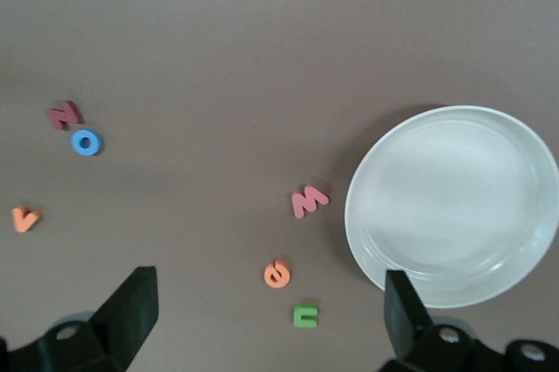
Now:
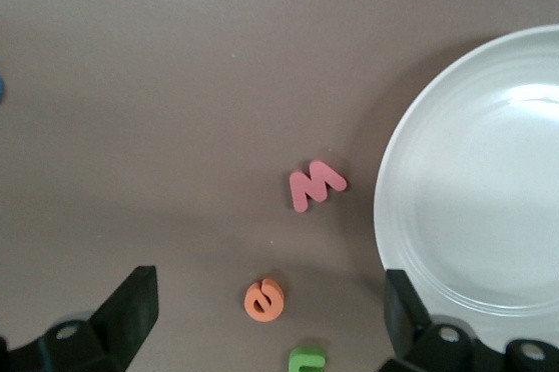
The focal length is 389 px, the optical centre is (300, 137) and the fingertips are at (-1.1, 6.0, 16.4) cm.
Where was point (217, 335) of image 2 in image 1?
[246, 297]
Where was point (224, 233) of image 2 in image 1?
[249, 232]
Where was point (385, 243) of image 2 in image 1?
[353, 238]
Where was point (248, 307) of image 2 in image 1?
[267, 279]
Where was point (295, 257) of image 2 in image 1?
[296, 246]
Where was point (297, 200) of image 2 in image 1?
[296, 211]
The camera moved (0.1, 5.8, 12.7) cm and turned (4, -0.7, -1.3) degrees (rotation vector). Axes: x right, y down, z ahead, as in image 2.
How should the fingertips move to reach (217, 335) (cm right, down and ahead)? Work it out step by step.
Same point in image 1: (246, 297)
Lens distortion: small
Without the rotation = (246, 297) rotated by (-4, 0.7, 1.3) degrees = (245, 328)
Disparity in x = 245 − 217 = 28 px
Pixels from centre = 245 − 300 = -55 px
Depth = (focal length × move right − pixels from centre × move ahead) / disparity = (389 × 0.1 − (-55) × 12.7) / 28 = (38.9 − (-698.5)) / 28 = 737.4 / 28 = 26.3 cm
Right of the camera = (x − centre x) × depth / focal length = (217 − 300) × 26.3 / 389 = -5.6 cm
Down from the camera = (y − centre y) × depth / focal length = (335 − 137) × 26.3 / 389 = 13.4 cm
From the fingertips = (right, down, depth) − fingertips = (-5.6, 13.4, 26.3) − (-1.1, 6.0, 16.4) = (-4.5, 7.4, 9.9) cm
Would the fingertips close on that exact spot? no
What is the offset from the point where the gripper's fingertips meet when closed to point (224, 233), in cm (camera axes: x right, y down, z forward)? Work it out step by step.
Same point in image 1: (249, 232)
Lens distortion: small
Without the rotation = (249, 232) rotated by (-4, 0.7, 1.3) degrees = (250, 260)
Disparity in y = 260 − 233 = 27 px
Pixels from centre = 260 − 137 = 123 px
Depth = (focal length × move down − pixels from centre × move ahead) / disparity = (389 × 5.8 − 123 × 12.7) / 27 = (2256.2 − 1562.1) / 27 = 694.1 / 27 = 25.7 cm
Right of the camera = (x − centre x) × depth / focal length = (224 − 300) × 25.7 / 389 = -5.0 cm
Down from the camera = (y − centre y) × depth / focal length = (233 − 137) × 25.7 / 389 = 6.3 cm
From the fingertips = (right, down, depth) − fingertips = (-5.0, 6.3, 25.7) − (-1.1, 6.0, 16.4) = (-3.9, 0.3, 9.3) cm
Would the fingertips close on that exact spot? no
